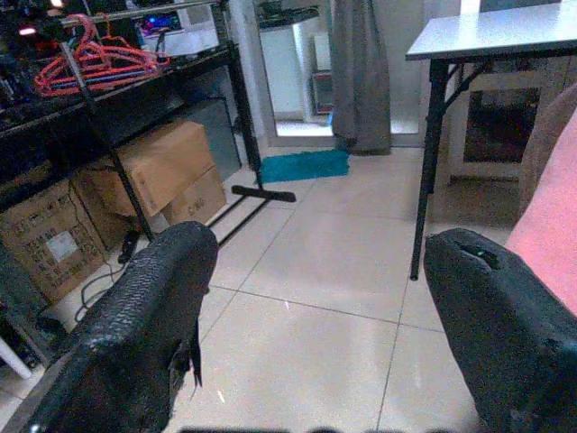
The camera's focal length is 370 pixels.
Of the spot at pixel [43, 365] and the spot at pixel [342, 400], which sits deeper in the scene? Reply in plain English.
The spot at pixel [43, 365] sits farther back.

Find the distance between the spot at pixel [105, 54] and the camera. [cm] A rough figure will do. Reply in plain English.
Around 100 cm.

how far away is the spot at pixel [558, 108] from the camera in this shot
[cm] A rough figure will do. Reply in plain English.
Its depth is about 60 cm.

